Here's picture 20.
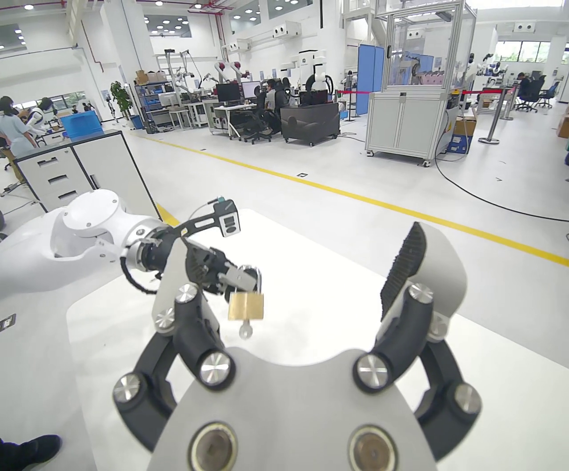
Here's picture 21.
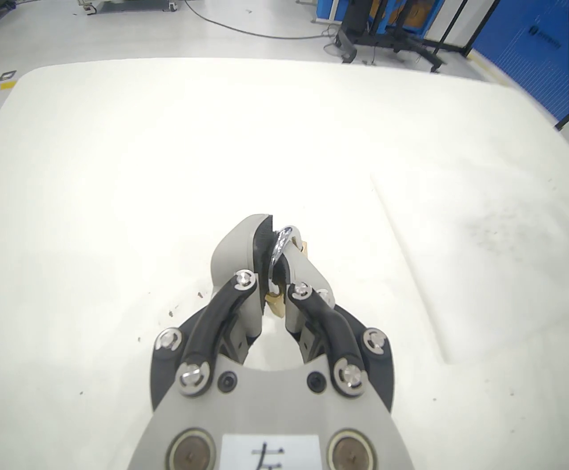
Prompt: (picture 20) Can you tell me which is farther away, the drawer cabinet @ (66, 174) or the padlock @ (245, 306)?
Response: the drawer cabinet

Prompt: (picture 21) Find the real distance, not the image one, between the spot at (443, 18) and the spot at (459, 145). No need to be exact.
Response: 330 cm

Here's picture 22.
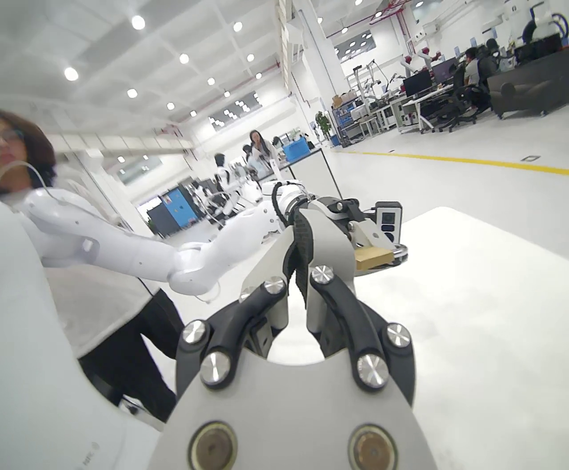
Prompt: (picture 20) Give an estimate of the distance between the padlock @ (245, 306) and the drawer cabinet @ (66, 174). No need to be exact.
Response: 219 cm

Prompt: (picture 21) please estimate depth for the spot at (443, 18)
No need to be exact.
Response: 207 cm

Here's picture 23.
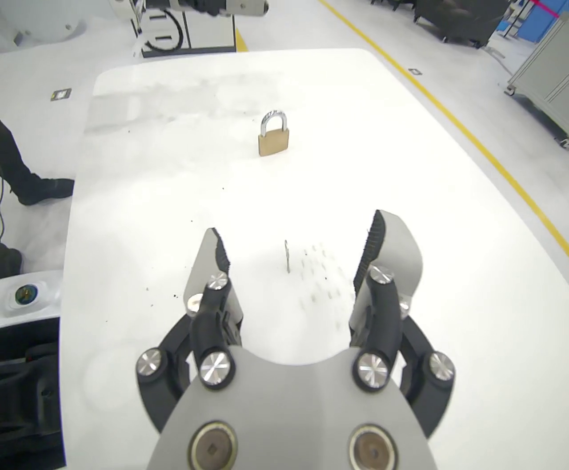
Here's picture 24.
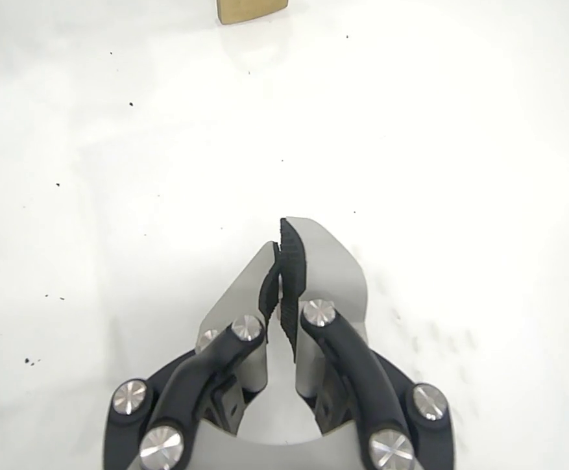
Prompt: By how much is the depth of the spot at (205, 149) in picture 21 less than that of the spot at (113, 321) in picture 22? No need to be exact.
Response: 51 cm

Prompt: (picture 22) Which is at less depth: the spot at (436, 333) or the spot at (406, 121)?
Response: the spot at (436, 333)

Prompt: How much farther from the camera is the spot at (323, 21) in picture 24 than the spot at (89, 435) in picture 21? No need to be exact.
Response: 8 cm

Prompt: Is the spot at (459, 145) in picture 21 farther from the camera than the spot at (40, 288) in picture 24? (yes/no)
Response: yes

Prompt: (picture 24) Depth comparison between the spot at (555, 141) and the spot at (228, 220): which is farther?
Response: the spot at (555, 141)

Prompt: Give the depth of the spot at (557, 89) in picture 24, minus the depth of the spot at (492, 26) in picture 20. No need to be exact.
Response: -407 cm

